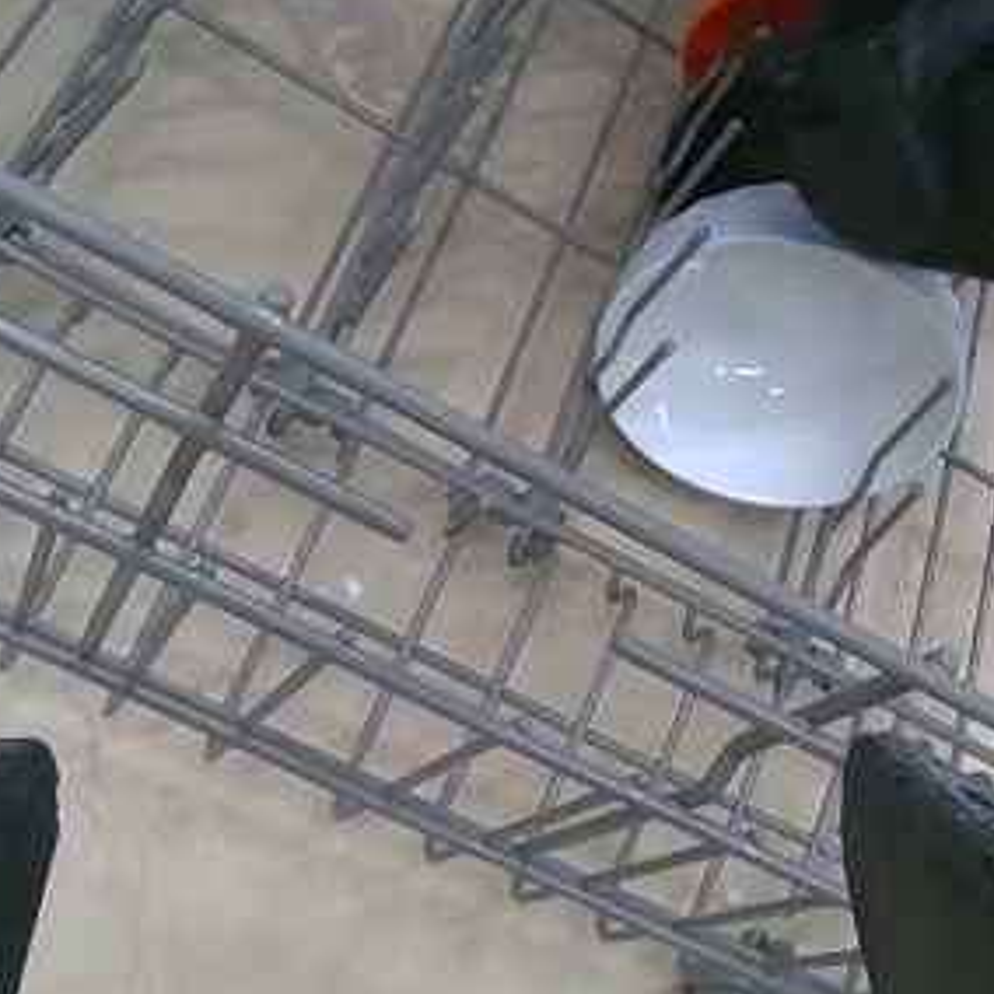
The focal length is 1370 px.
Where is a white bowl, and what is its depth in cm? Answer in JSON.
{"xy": [810, 348], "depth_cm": 45.6}
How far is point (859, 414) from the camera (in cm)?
46.1
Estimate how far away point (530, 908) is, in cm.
43.0
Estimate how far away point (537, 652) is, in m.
0.460
